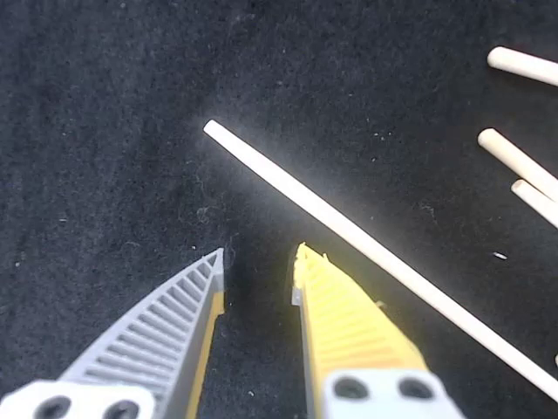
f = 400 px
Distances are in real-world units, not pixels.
Input: How far does the spot at pixel <139, 291> sit from the spot at pixel <29, 163>?
Output: I get 5.3 cm.
Input: Give me the range from the camera to the spot at pixel <29, 163>.
Output: 12.5 cm.
Input: What is the distance between the spot at pixel <407, 192> and the spot at pixel <278, 116>, measured point to point?
Output: Roughly 4.8 cm.
Input: How far does the camera sit from the spot at pixel <148, 169>?
Output: Roughly 12.6 cm from the viewpoint.
Input: In the actual world, the spot at pixel <93, 187> is how far from the spot at pixel <148, 169>?
Output: 1.8 cm or so.
Input: If I'm looking through this camera, how far away is the spot at pixel <139, 291>?
Output: About 12.9 cm from the camera.
